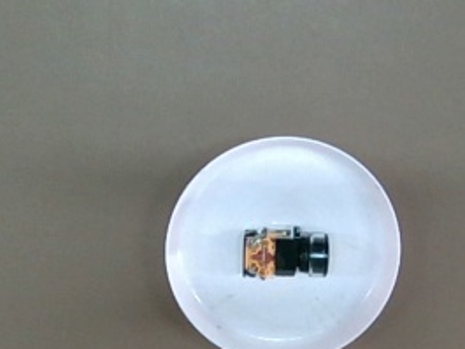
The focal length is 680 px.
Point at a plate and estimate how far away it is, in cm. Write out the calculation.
Pixel: (227, 316)
Opposite edges: (165, 250), (400, 250)
Size in the image = 400 - 165 = 235 px
Actual size ≈ 18.6 cm
Distance = focal length * actual size / size in the image = 680 * 18.6 / 235 = 53.8 cm
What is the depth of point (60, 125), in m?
0.51
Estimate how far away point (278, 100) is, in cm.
51.6
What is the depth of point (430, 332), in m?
0.58
